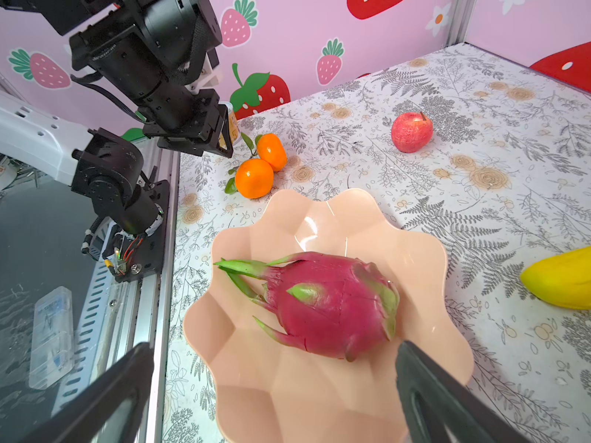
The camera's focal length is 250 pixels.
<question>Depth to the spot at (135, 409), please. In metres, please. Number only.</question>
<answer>0.081</answer>
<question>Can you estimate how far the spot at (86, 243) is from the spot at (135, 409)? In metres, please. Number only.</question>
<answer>0.442</answer>
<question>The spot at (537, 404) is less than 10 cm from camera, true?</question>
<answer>no</answer>
